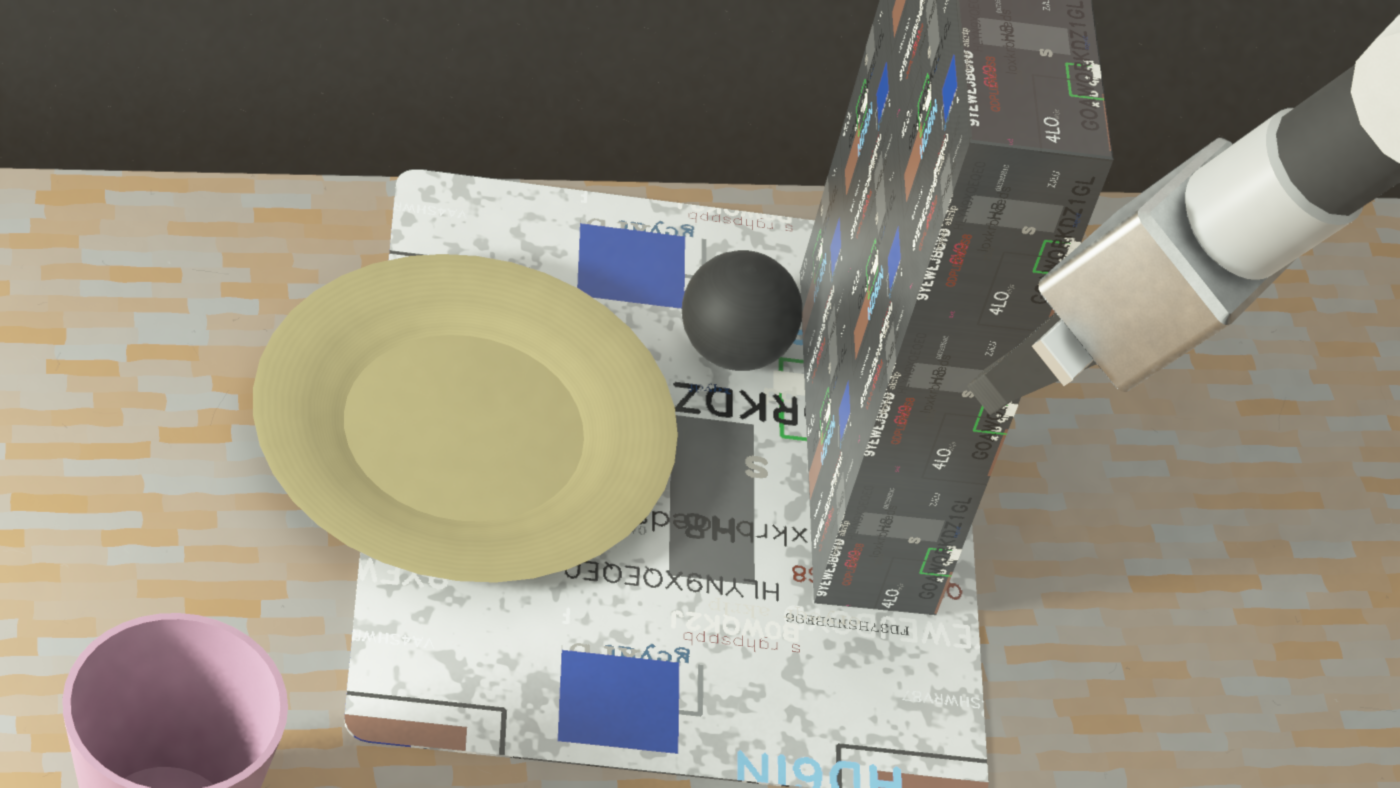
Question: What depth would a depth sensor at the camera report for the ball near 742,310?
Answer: 1.46 metres

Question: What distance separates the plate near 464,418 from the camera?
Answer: 1.45 metres

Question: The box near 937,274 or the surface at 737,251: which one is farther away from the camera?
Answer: the surface at 737,251

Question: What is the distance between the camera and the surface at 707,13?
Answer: 1.84 metres

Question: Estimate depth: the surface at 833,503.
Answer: 1.40 metres

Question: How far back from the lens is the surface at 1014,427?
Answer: 1.51 metres

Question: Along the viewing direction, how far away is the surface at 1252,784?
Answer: 1.40 metres

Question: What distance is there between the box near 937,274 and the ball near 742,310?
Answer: 0.22 metres

